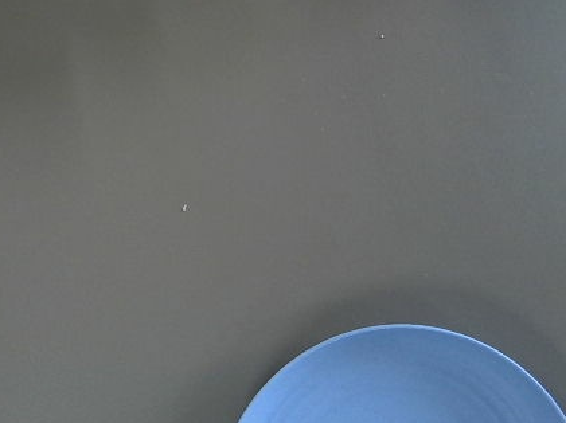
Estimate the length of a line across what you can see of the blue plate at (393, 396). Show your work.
Actual size ≈ 17.8 cm
Edges: (254, 397), (551, 397)
Apparent size = 551 - 254 = 297 px
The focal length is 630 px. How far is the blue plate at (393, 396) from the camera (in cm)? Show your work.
Distance = focal length · actual size / apparent size = 630 · 17.8 / 297 = 37.8 cm
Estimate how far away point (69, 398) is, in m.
0.399
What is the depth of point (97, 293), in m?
0.403
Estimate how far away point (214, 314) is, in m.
0.402
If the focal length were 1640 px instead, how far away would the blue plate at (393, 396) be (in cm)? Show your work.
Distance = focal length · actual size / apparent size = 1640 · 17.8 / 297 = 98.3 cm
